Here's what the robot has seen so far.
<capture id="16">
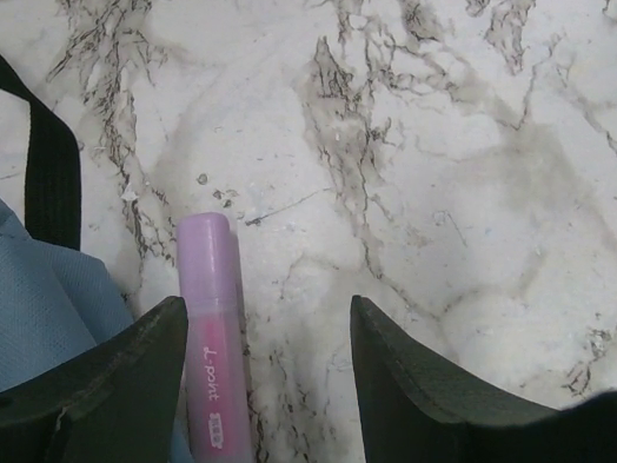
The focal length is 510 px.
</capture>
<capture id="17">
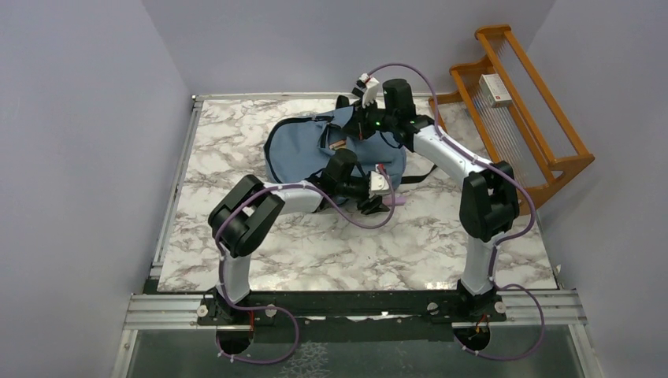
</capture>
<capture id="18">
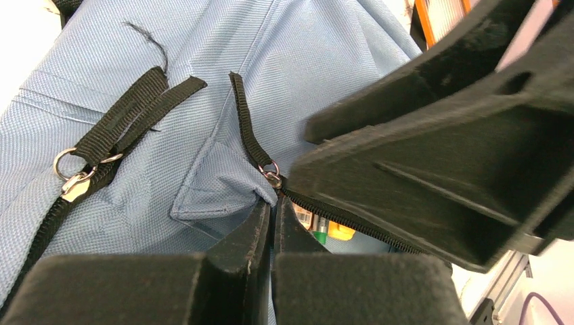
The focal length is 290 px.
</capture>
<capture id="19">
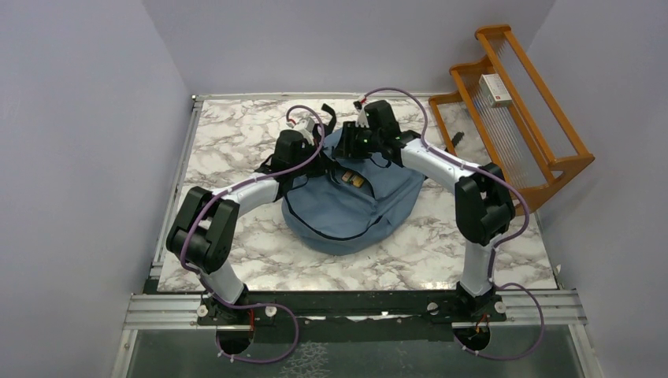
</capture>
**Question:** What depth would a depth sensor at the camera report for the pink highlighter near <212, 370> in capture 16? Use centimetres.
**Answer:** It's 19.8 centimeters away.

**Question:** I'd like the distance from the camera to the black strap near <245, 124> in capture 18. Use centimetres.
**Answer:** Around 14.4 centimeters.

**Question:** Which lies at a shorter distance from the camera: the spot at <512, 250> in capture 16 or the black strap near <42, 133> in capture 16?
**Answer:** The spot at <512, 250> in capture 16 is closer.

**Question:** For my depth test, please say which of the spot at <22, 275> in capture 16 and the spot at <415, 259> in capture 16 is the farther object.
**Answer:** It would be the spot at <415, 259> in capture 16.

